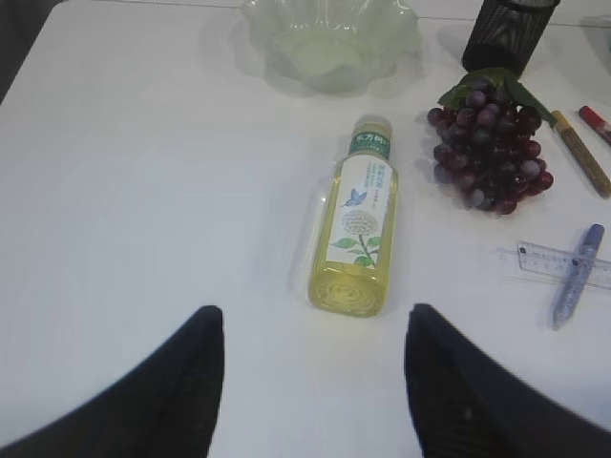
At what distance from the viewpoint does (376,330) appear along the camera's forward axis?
37.8 cm

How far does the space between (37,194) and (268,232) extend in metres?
0.22

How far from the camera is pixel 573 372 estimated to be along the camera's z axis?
14.63 inches

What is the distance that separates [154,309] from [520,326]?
30.0cm

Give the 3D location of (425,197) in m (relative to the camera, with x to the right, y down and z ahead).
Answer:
(0.120, -0.016, 0.472)

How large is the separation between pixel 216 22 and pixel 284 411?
1.673 feet

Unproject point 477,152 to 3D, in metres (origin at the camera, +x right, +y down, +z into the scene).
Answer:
(0.165, -0.059, 0.452)

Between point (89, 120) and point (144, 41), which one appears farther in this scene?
point (144, 41)

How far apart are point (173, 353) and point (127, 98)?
0.49 meters

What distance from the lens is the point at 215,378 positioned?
0.358 ft

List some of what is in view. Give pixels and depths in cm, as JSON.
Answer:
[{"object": "pale green wavy-edged plate", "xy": [329, 43], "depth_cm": 62.2}]

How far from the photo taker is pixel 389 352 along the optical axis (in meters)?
0.37

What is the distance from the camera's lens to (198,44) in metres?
0.60

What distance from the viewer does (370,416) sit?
1.109 feet

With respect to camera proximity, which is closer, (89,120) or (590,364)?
(590,364)

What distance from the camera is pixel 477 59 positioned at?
0.59 meters

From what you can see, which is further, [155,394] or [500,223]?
[500,223]

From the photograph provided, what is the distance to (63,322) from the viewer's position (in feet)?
1.20
